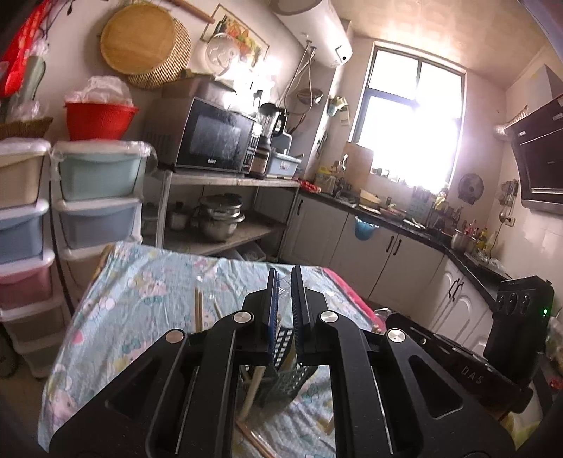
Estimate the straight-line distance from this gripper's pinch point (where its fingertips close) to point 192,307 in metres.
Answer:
0.396

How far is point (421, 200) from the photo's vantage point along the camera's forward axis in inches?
68.06

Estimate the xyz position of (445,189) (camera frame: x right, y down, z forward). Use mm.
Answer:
(1587, -345, 1629)

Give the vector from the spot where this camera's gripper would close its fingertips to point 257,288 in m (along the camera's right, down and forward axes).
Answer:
(-0.066, 0.142, 0.453)

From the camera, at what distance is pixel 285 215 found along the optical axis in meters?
1.757

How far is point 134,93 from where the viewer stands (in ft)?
2.173

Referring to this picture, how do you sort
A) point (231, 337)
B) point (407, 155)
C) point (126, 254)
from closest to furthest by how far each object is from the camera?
point (231, 337), point (126, 254), point (407, 155)

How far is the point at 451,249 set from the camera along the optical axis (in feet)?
3.921

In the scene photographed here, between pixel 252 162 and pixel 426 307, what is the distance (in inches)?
59.52

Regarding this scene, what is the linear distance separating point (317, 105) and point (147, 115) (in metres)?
1.504

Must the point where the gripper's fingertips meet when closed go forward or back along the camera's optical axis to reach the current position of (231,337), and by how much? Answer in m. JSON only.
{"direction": "back", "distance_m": 0.065}

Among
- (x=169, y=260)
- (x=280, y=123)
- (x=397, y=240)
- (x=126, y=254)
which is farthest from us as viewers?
(x=397, y=240)

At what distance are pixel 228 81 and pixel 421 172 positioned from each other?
1904 millimetres

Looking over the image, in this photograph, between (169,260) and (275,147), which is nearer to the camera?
(169,260)

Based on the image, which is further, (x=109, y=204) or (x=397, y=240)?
(x=397, y=240)

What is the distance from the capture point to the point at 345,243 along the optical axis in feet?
5.203

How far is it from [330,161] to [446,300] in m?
1.621

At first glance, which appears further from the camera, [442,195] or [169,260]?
[442,195]

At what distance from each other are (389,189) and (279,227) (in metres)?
1.129

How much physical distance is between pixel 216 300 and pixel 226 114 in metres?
0.705

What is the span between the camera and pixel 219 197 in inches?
46.59

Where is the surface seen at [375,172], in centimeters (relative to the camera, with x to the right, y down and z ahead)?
(93.5, -52.0, 195.7)

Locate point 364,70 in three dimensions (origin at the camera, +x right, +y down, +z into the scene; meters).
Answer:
(0.903, -1.662, 1.774)

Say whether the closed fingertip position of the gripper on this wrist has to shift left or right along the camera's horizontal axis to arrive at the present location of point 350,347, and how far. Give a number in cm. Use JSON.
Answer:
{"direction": "right", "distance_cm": 2.3}

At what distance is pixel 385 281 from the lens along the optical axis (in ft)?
4.869

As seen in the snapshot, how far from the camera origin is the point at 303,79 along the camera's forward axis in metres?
1.642

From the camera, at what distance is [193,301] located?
0.455 m
